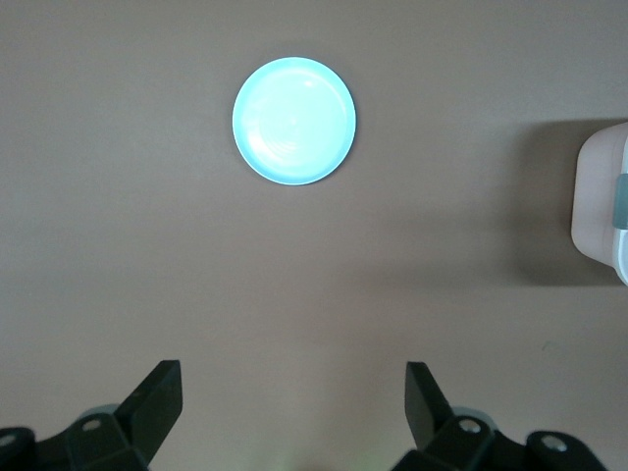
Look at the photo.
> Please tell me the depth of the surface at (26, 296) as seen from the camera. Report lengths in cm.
About 65.1 centimeters
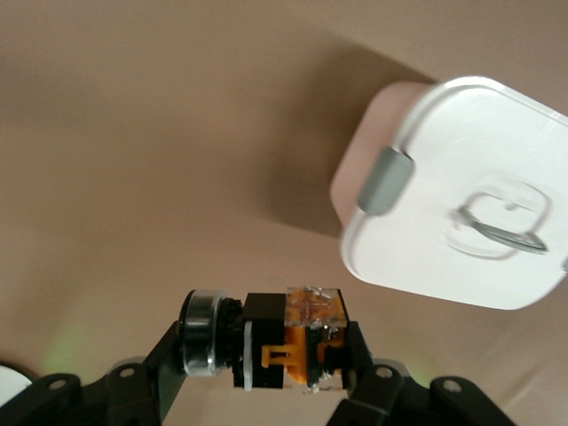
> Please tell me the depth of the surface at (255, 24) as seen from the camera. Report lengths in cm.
About 37.6 centimeters
